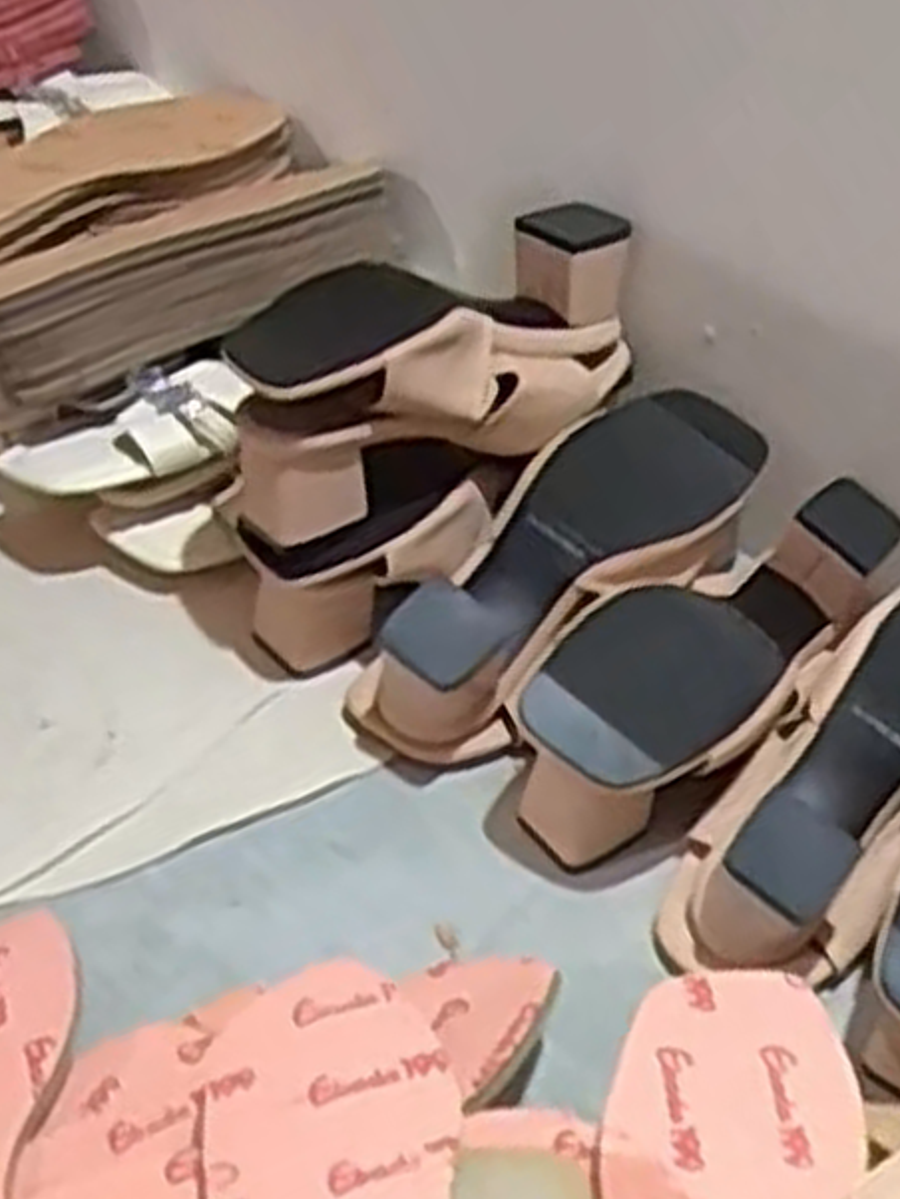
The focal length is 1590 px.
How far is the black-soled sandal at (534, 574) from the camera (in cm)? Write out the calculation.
Edges: (357, 730), (739, 416)
True size ≈ 24.3 cm
Size in pixels = √((739 - 357)² + (730 - 416)²) = 494 px
Depth = focal length · true size / size in pixels = 1590 · 24.3 / 494 = 78.2 cm
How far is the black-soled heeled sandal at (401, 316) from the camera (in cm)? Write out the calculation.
Edges: (223, 355), (629, 238)
True size ≈ 20.5 cm
Size in pixels = √((629 - 223)² + (355 - 238)²) = 423 px
Depth = focal length · true size / size in pixels = 1590 · 20.5 / 423 = 77.1 cm
